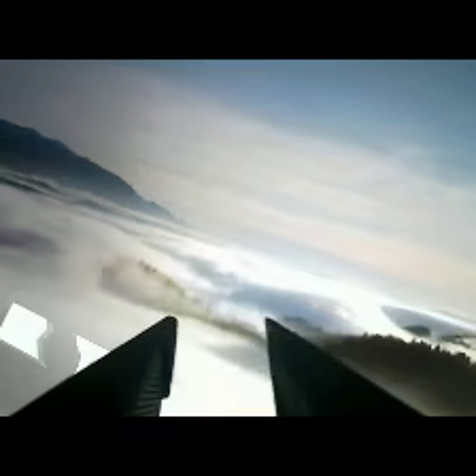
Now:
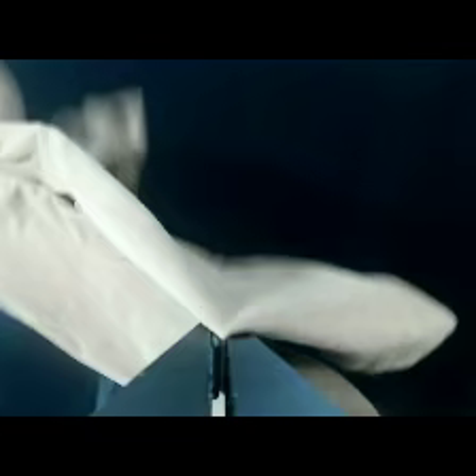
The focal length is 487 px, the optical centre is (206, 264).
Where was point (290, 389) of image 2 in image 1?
on the gripper
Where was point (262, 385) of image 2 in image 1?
on the gripper
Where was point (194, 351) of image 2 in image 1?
on the gripper
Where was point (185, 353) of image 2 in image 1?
on the gripper
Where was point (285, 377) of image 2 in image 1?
on the gripper
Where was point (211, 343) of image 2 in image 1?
on the gripper
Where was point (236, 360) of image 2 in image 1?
on the gripper
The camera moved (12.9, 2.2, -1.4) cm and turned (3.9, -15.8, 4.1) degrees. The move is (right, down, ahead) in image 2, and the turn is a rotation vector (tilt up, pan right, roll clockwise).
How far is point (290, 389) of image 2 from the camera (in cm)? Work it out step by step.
In image 1: it moves with the camera, so can't triangulate
Estimated depth ≈ 11.0 cm
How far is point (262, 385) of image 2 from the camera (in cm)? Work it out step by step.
In image 1: it moves with the camera, so can't triangulate
Estimated depth ≈ 11.2 cm
